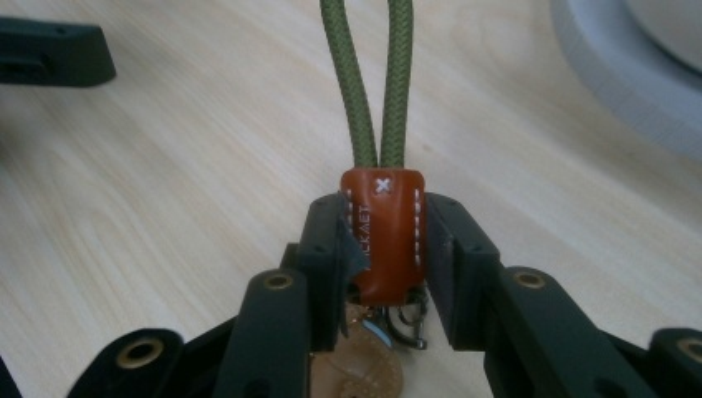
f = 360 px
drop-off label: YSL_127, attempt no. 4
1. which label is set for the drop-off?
YSL_127
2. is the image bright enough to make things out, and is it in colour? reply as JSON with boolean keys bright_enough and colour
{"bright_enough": true, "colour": true}
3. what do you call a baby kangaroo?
a joey
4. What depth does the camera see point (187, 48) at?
It's roughly 19.7 centimetres from the lens.
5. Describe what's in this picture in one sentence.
A dark gripper holds the reddish-brown part of a keychain with a green cord loop, above a pale wood-grain surface.
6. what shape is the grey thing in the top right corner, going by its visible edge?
round, with a curved edge
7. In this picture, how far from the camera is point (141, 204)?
Point (141, 204) sits about 17.0 centimetres away.
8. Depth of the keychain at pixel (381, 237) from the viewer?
Close to 8.5 centimetres.
